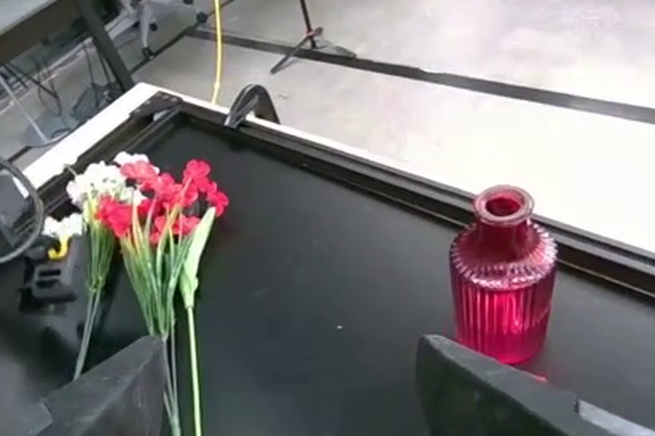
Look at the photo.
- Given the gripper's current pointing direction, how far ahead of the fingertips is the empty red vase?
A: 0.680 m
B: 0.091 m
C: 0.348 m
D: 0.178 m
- D
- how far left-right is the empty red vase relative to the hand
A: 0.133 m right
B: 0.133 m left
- A
